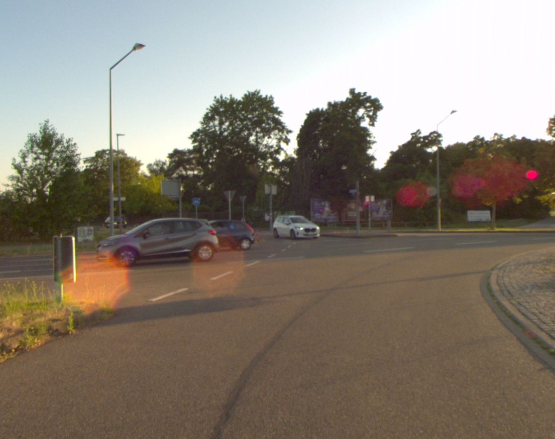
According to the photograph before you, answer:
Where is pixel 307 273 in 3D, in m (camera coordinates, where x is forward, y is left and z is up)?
(12.52, -0.85, -1.49)

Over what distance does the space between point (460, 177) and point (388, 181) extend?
1636 cm

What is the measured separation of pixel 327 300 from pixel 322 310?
2.79ft

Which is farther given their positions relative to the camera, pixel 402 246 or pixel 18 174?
pixel 18 174

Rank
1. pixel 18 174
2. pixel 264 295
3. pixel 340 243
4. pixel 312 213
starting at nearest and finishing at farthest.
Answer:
pixel 264 295, pixel 340 243, pixel 18 174, pixel 312 213

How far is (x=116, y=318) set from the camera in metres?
7.58

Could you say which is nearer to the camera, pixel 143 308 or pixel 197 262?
pixel 143 308

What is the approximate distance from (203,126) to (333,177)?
27254mm

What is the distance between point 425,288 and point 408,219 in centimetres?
4788

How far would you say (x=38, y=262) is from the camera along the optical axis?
1809 cm

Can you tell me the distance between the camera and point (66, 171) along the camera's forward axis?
29543mm

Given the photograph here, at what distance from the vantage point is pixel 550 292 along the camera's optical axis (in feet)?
27.3

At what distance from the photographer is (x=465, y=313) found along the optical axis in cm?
719

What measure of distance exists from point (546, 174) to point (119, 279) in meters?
41.8

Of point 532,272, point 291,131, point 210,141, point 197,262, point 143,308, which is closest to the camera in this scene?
point 143,308

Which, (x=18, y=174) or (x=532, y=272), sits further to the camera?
(x=18, y=174)

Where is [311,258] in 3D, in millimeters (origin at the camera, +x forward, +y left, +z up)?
(16818, -1249, -1449)

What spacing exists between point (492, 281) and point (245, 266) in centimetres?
759

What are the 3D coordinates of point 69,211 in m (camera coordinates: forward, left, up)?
(29.77, 13.62, 0.54)

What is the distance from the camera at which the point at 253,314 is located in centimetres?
756

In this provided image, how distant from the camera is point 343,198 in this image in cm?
5163

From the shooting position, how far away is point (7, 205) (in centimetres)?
2657

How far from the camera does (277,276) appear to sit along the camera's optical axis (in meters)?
12.2
